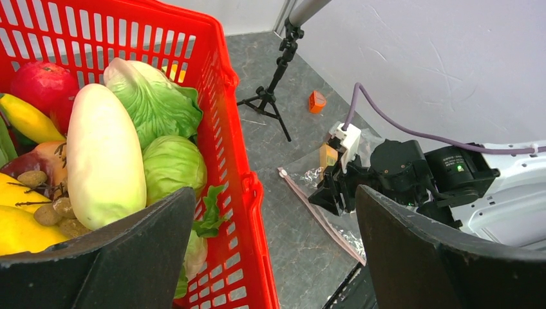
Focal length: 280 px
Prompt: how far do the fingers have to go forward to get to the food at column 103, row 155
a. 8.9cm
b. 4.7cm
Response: a

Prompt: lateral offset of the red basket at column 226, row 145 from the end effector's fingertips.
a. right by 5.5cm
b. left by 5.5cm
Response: b

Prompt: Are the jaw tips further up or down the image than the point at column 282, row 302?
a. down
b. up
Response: b

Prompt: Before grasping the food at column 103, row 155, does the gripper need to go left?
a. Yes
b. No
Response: a

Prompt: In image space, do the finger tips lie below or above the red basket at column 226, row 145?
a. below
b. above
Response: a

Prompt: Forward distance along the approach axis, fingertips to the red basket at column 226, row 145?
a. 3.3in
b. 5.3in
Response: b

